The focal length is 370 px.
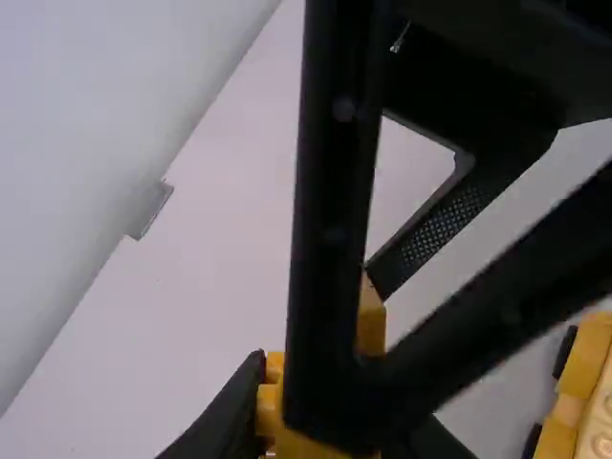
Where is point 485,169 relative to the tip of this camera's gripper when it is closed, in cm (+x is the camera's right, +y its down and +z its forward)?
(4.4, -5.1, 0.2)

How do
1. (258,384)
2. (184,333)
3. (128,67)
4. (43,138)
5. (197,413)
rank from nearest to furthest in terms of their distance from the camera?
(258,384) < (197,413) < (184,333) < (43,138) < (128,67)

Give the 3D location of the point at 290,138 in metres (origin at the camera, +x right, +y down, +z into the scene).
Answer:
(-0.022, -0.087, 0.342)

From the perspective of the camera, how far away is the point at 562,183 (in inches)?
8.67

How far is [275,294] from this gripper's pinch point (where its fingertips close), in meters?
0.184

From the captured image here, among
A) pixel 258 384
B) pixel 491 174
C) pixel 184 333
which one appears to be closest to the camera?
pixel 258 384

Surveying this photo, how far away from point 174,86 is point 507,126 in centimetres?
39.5

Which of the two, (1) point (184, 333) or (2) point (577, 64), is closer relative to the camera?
(2) point (577, 64)

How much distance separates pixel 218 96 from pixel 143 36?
92 millimetres

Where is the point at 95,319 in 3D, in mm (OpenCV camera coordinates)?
(-210, 83, 355)

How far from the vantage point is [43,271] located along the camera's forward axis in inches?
14.41

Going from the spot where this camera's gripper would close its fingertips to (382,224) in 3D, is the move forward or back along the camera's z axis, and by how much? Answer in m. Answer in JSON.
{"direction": "forward", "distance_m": 0.167}

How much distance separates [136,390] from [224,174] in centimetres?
20.2

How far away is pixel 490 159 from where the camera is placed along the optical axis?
0.316 feet

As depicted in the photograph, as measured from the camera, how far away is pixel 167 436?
26.4cm

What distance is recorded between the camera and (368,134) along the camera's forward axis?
4.3cm

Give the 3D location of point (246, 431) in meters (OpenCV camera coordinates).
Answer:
(-0.012, 0.034, 0.063)

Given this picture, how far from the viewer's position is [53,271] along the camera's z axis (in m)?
0.372

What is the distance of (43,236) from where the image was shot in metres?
0.357

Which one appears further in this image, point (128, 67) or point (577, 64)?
point (128, 67)

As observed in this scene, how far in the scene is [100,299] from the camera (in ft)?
1.195

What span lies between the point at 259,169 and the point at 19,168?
21.1 centimetres

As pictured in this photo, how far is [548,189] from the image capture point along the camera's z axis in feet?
0.730

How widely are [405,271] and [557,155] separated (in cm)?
18.9

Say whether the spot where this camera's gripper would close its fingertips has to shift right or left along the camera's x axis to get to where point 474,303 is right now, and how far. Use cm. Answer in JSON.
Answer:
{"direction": "right", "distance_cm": 2.1}

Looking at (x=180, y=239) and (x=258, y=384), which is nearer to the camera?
(x=258, y=384)

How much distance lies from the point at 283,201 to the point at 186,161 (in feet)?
0.491
